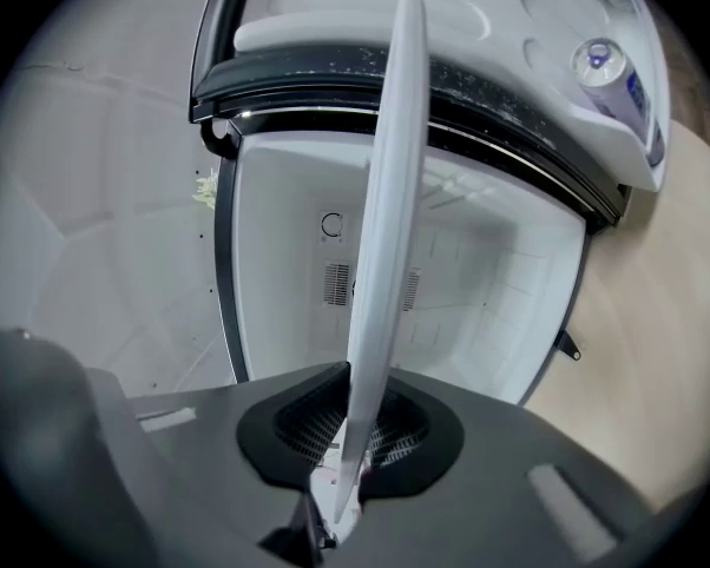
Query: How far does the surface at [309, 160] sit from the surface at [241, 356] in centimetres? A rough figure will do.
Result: About 22 centimetres.
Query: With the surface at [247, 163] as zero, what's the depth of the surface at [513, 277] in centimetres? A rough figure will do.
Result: About 14 centimetres.
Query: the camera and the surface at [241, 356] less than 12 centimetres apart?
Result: No.
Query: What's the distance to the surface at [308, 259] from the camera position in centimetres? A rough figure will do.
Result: About 36 centimetres.
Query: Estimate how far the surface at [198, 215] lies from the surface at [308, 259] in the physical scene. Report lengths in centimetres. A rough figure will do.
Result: About 362 centimetres.
